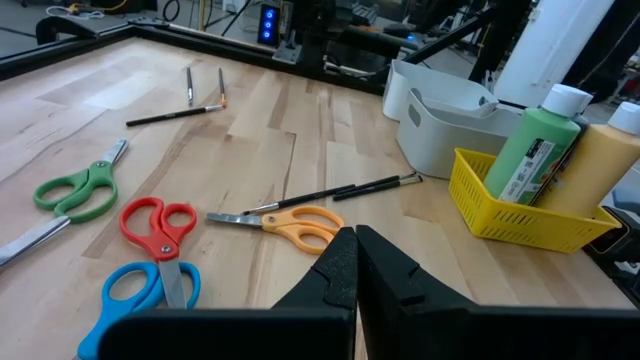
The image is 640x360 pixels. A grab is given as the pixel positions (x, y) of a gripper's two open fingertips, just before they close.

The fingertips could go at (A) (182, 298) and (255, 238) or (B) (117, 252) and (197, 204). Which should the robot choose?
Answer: B

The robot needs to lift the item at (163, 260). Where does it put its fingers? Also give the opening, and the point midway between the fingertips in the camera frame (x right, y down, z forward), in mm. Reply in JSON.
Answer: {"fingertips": [[99, 233], [213, 226]], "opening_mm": 81, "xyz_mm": [-129, 36, 255]}

